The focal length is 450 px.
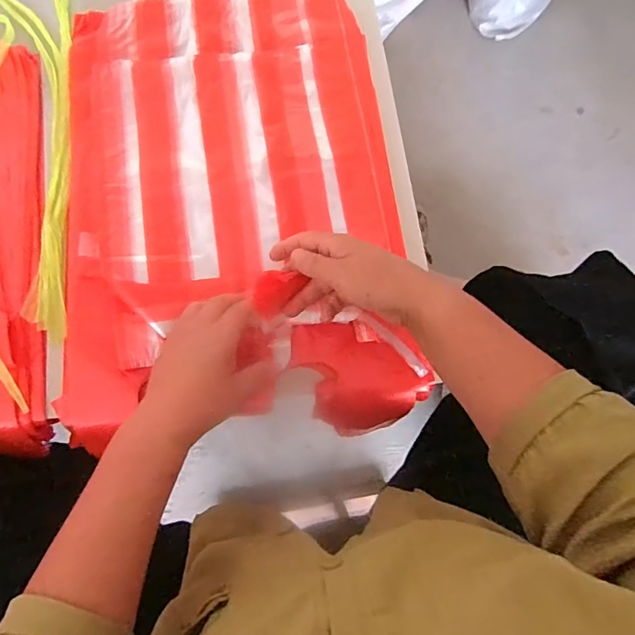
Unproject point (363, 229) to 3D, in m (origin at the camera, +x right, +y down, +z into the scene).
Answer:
(0.047, -0.099, 0.499)

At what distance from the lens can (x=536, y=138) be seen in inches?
42.38

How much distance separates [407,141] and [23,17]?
29.14 inches

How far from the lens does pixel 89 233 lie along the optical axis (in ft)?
1.497

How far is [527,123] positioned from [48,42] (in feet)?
3.303

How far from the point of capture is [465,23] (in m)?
1.103

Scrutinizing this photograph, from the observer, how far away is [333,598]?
1.021 ft

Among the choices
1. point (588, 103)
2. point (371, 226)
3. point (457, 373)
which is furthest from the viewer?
point (588, 103)

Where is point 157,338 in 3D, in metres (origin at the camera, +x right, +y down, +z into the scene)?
(-0.168, 0.021, 0.447)

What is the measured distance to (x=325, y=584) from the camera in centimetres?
32.7

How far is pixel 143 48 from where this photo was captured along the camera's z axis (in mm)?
498

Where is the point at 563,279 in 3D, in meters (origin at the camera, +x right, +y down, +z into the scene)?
(0.315, -0.054, 0.633)

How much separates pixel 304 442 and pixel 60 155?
2.182 ft

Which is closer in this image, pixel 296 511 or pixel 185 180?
pixel 185 180

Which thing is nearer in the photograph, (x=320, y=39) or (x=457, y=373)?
(x=457, y=373)

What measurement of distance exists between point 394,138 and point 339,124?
0.094 metres

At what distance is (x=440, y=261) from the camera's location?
93.9cm

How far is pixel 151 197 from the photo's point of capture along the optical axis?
47.3cm

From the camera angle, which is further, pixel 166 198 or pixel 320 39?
pixel 320 39

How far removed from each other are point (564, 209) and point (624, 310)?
0.584m

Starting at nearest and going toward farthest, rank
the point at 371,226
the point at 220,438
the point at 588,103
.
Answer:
the point at 371,226 → the point at 220,438 → the point at 588,103

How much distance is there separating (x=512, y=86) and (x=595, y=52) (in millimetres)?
231

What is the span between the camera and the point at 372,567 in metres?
0.335
